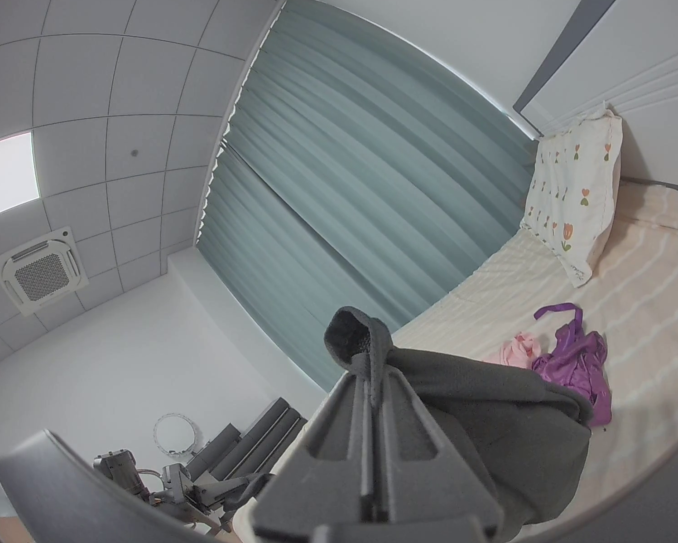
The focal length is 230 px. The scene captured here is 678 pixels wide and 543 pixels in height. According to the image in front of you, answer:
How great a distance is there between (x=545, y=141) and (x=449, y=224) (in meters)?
0.83

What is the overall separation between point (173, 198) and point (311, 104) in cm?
191.1

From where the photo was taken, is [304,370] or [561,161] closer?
[561,161]

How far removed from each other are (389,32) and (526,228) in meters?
1.52

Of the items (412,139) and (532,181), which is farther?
(412,139)

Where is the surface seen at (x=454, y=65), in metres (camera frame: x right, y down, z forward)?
(0.614, -1.126, 0.904)

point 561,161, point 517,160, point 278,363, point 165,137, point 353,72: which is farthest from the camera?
point 278,363

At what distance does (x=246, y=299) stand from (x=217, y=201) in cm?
129.4

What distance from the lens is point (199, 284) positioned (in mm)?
2996

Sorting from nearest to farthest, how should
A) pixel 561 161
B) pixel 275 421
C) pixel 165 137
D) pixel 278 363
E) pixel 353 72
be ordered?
pixel 561 161
pixel 353 72
pixel 165 137
pixel 275 421
pixel 278 363

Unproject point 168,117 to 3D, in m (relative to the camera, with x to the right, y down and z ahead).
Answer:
(-1.534, -1.275, 1.550)

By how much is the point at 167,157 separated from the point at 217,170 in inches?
24.21

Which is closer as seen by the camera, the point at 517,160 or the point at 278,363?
the point at 517,160

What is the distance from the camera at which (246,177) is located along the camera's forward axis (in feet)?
7.21

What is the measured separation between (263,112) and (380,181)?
1.29 meters

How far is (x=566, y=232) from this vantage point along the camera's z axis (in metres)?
0.46

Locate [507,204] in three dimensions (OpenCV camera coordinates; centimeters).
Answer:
(105.0, -40.7, 120.8)

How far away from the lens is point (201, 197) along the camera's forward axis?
2.68 metres

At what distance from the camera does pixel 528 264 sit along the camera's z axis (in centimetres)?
70.1

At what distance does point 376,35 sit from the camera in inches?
44.09

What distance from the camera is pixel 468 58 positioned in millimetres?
688

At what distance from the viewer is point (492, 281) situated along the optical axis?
888 mm

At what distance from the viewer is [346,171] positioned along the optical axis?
1.65m
